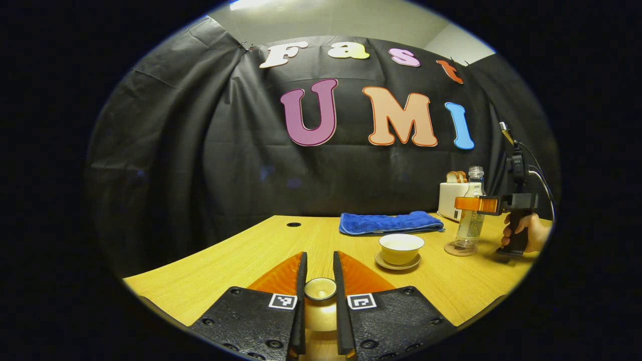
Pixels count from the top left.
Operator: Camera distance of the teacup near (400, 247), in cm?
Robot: The camera is 22.4 centimeters from the teacup near (400, 247).
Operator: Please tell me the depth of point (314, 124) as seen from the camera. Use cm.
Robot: Looks like 60.5 centimeters.
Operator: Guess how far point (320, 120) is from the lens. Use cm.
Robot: 57.3 centimeters from the camera.
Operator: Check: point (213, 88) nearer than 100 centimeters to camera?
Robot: Yes
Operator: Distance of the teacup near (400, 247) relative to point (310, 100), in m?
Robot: Straight line: 0.647 meters.
